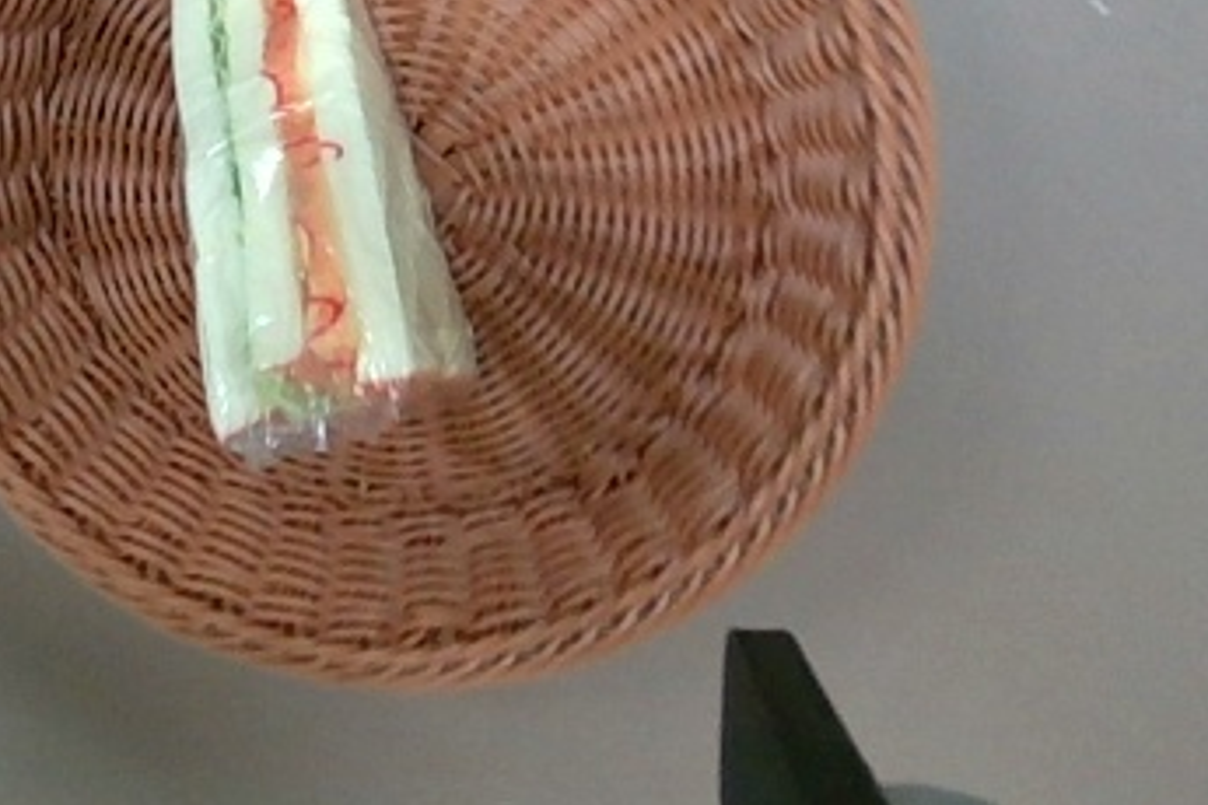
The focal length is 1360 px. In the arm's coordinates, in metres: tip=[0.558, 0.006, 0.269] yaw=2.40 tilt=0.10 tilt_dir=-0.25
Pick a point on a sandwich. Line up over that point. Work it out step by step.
Sandwich: pixel (295, 194)
Going straight down, the gripper lands at: (466, 208)
Gap right in the picture ≈ -0.037 m
Gap up in the picture ≈ 0.021 m
Picture right, in the arm's axes = (cos(yaw), sin(yaw)) = (cos(2.40), sin(2.40)) = (-0.737, 0.675)
Picture up, in the arm's axes = (-sin(yaw), cos(yaw)) = (-0.675, -0.737)
Move = gap right · picture right + gap up · picture up = -0.037 · (-0.737, 0.675) + 0.021 · (-0.675, -0.737) = (0.013, -0.040) m
Target = tip + move = (0.558, 0.006) + (0.013, -0.040) = (0.571, -0.034) m
Distance to move = √(0.013² + (-0.040)²) = 0.042 m
Lined up before the move (within 0.02 m)? 0.042 ≥ 0.02, so no
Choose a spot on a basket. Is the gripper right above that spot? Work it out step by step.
Basket: pixel (709, 372)
Going straight down, the gripper lands at: (466, 208)
Gap right in the picture ≈ 0.074 m
Gap up in the picture ≈ -0.051 m
Picture right, in the arm's axes = (cos(yaw), sin(yaw)) = (cos(2.40), sin(2.40)) = (-0.737, 0.675)
Picture up, in the arm's axes = (-sin(yaw), cos(yaw)) = (-0.675, -0.737)
Move = gap right · picture right + gap up · picture up = 0.074 · (-0.737, 0.675) + (-0.051) · (-0.675, -0.737) = (-0.020, 0.088) m
Target = tip + move = (0.558, 0.006) + (-0.020, 0.088) = (0.538, 0.094) m
Distance to move = √((-0.020)² + 0.088²) = 0.090 m
Lined up (within 0.02 m)? 0.090 ≥ 0.02, so no
